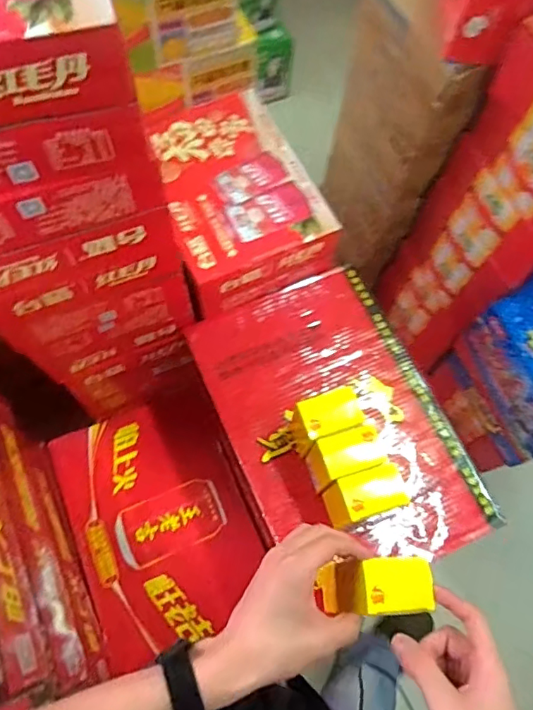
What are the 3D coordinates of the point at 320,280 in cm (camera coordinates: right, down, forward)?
(7.9, -10.9, 76.9)

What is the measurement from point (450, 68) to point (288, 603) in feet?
2.626

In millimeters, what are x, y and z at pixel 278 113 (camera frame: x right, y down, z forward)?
(45, -886, 1928)

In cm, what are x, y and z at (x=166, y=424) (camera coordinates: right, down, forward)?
(-17.2, 11.9, 90.7)

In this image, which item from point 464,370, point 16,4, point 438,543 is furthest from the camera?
point 464,370

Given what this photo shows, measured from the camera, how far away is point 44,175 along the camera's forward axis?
15.81 inches

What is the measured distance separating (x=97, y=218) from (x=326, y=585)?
40.9 cm

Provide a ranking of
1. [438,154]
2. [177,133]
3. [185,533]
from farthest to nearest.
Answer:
[438,154] > [185,533] > [177,133]

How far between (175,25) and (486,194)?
0.590 meters

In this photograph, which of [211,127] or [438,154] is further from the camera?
[438,154]

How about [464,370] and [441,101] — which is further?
[464,370]

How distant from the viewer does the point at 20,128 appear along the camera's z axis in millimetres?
363

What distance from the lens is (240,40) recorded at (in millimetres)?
718

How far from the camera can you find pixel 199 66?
28.48 inches

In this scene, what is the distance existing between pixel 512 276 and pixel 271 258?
1.639 feet

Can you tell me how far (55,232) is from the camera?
45.3 centimetres

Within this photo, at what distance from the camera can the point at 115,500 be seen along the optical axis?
0.869 m

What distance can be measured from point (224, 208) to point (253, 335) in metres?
0.175

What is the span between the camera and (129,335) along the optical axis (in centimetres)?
69.3

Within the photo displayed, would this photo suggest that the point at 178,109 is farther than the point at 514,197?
No

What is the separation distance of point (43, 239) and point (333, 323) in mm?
412

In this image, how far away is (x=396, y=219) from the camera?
115.0cm

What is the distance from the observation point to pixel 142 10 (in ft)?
2.018
